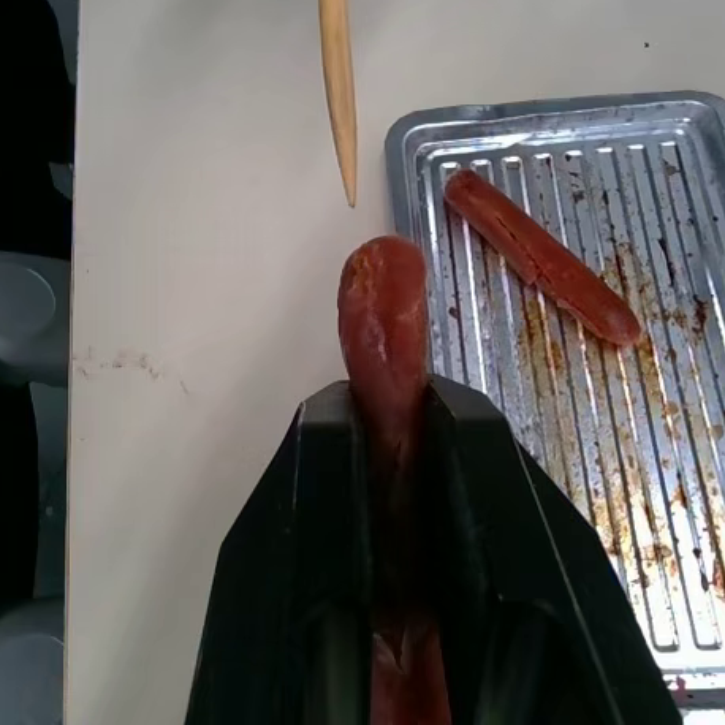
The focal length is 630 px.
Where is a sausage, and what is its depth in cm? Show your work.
Location: (545, 265)
Endpoints: (448, 180), (633, 341)
Size in the image = sqrt((633 - 448)^2 + (341 - 180)^2) = 245 px
Physical size: about 9.1 cm
Depth = focal length * physical size / size in the image = 630 * 9.1 / 245 = 23.4 cm
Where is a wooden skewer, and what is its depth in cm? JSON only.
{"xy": [337, 59], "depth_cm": 11.0}
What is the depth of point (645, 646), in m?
0.055
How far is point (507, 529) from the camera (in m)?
0.061
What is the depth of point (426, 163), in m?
0.258
